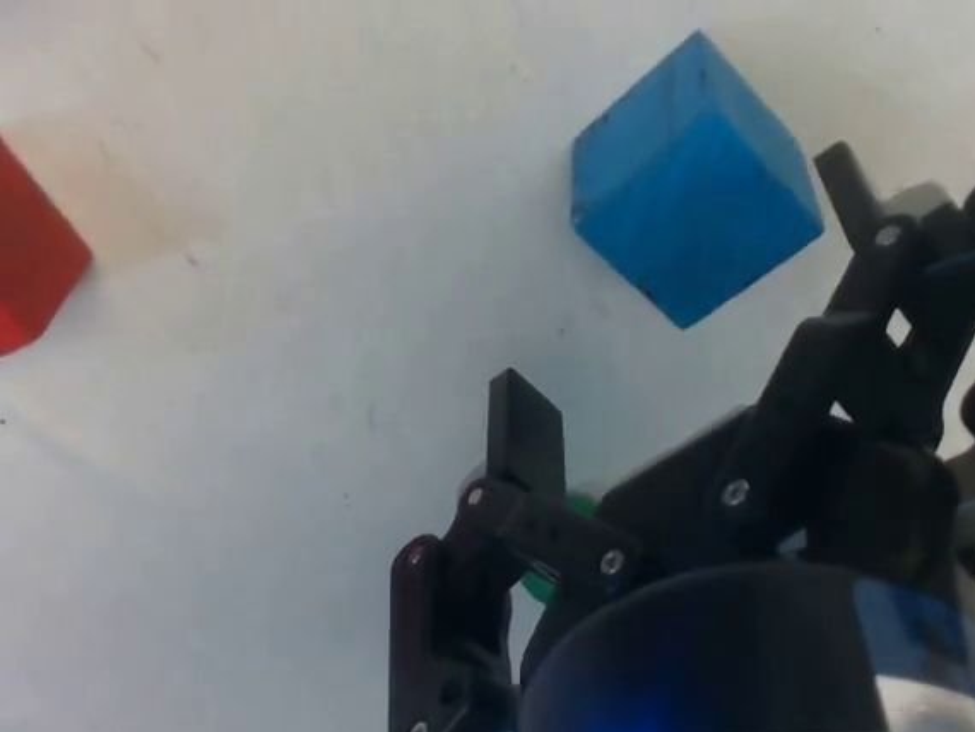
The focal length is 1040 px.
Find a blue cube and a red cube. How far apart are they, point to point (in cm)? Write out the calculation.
Blue cube: at (693, 177), depth ≈ 26.4 cm
Red cube: at (26, 255), depth ≈ 31.2 cm
Difference in the image plane ≈ 19.2 cm
Depth difference = 31.2 - 26.4 = 4.8 cm
Distance = √(difference in the image plane² + depth difference²) = √(19.2² + 4.8²) = 19.8 cm
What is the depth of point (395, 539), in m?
0.43
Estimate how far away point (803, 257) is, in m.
0.34
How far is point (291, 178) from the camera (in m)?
0.32
